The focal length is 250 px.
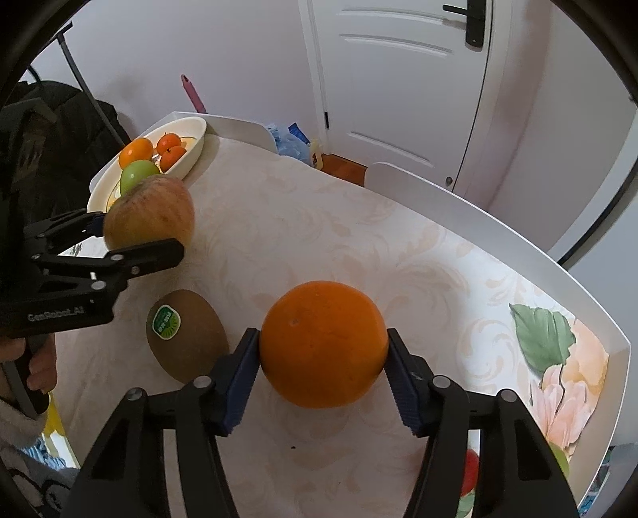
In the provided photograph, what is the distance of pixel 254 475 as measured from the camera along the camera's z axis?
0.099 metres

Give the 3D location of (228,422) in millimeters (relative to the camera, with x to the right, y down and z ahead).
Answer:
(-29, 49, 64)

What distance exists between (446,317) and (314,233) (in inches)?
4.15

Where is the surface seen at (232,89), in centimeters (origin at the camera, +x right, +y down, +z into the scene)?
(-34.6, -71.7, 72.1)

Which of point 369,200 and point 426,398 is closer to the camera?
point 426,398

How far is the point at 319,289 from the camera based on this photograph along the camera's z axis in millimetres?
104

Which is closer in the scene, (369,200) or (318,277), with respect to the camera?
(318,277)

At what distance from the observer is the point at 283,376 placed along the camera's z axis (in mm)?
93

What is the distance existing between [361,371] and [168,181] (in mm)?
155

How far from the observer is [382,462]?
3.86 inches

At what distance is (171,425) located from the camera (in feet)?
0.199

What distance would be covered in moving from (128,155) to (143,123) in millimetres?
555

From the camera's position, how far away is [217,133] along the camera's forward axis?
0.259 m

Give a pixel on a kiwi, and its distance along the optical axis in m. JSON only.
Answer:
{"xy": [186, 334], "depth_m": 0.110}

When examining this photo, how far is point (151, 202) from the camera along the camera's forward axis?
118 millimetres

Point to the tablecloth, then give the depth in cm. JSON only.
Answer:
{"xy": [303, 223], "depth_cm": 17.7}

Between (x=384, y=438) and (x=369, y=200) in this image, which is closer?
(x=384, y=438)

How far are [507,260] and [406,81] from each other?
98.4cm

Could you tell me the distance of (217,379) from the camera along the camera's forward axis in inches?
3.06
